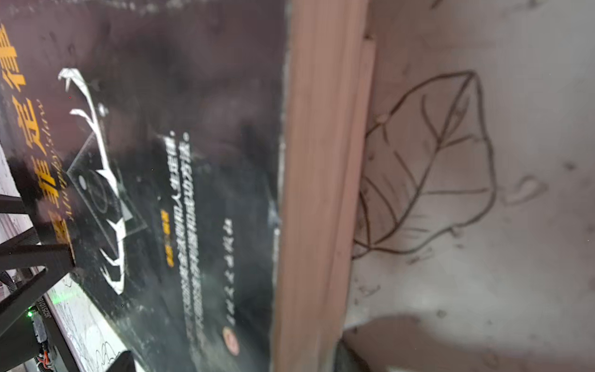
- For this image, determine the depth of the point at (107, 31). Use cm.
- roughly 7.2 centimeters
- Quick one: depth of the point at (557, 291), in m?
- roughly 0.070 meters
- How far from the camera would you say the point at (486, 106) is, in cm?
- roughly 7.0 centimeters
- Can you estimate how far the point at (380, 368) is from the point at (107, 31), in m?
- roughly 0.111 meters
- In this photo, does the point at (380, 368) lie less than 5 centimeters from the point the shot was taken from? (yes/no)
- no
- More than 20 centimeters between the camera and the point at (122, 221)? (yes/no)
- no
